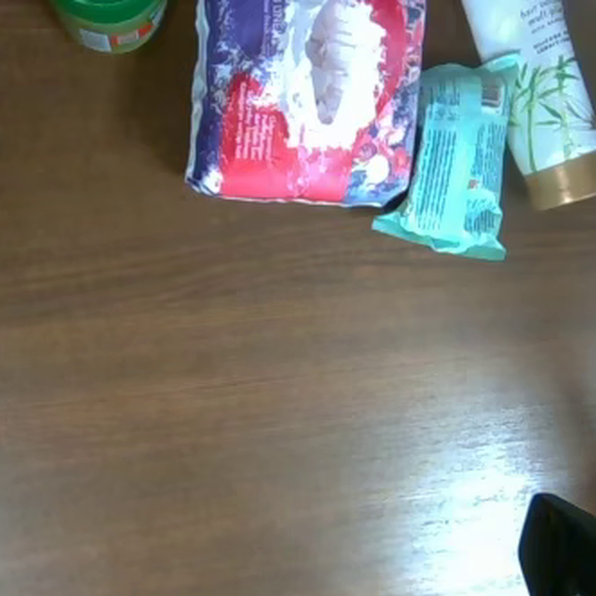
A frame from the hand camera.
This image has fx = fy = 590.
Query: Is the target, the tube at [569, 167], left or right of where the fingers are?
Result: right
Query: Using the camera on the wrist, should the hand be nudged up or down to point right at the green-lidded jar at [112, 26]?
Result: up
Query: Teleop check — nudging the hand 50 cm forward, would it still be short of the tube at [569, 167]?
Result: no
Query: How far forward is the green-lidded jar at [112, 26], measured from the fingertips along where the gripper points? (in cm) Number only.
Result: 26.0
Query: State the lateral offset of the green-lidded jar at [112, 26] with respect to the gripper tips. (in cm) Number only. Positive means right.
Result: -6.5
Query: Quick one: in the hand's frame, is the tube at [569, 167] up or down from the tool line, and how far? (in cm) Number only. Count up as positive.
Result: 0.2
